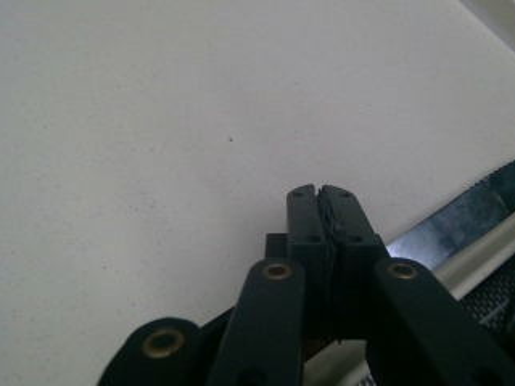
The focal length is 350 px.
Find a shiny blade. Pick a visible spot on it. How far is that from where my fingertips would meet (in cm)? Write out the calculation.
Where the fingertips would meet: pixel (315, 213), depth ≈ 11.2 cm
Shiny blade: pixel (488, 203), depth ≈ 12.1 cm
Forward = object depth - fingertip depth = 12.1 - 11.2 = 0.9 cm
Right of the fingertips ≈ 6.1 cm
Down from the fingertips ≈ -0.3 cm
Straight-line distance = √(forward² + right² + down²) = √(0.9² + 6.1² + (-0.3)²) = 6.2 cm
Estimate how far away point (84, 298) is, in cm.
9.9
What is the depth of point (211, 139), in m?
0.124
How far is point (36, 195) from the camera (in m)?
0.109
